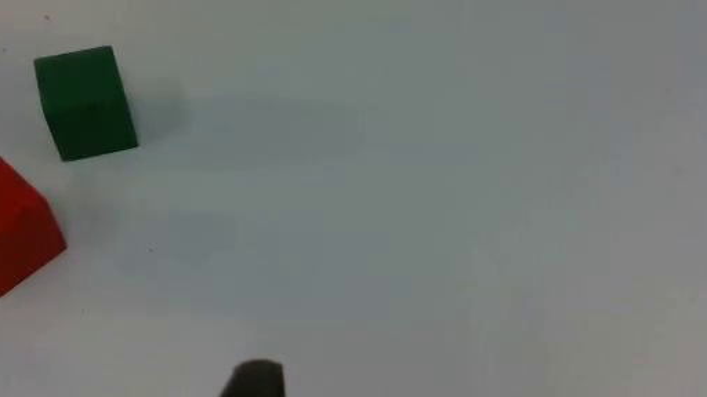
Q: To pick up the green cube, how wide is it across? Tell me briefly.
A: 0.049 m, roughly.
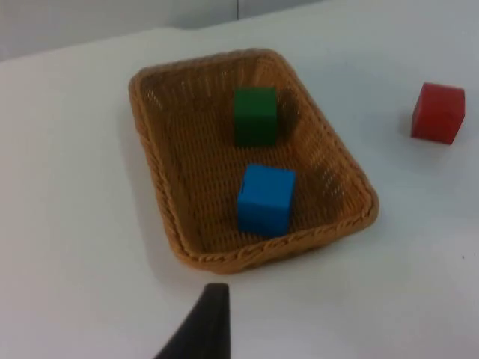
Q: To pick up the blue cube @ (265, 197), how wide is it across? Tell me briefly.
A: 0.050 m, roughly.
